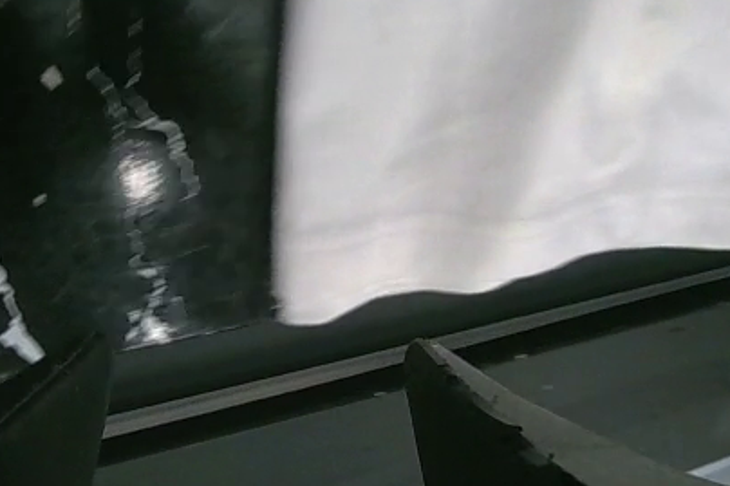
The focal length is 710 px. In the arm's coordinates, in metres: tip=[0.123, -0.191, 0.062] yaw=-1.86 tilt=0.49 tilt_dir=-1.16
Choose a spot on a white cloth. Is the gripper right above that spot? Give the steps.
White cloth: pixel (562, 37)
Where the gripper would land: (185, 243)
Gap right in the image ≈ 0.096 m
Gap up in the image ≈ 0.053 m
Image right, in the arm's axes = (cos(yaw), sin(yaw)) = (cos(-1.86), sin(-1.86)) = (-0.285, -0.958)
Image up, in the arm's axes = (-sin(yaw), cos(yaw)) = (0.958, -0.285)
Move = gap right · image right + gap up · image up = 0.096 · (-0.285, -0.958) + 0.053 · (0.958, -0.285) = (0.023, -0.107) m
Goal = tip + move = (0.123, -0.191) + (0.023, -0.107) = (0.146, -0.298) m
Length of the move = √(0.023² + (-0.107)²) = 0.109 m
Lined up (within 0.02 m)? 0.109 ≥ 0.02, so no
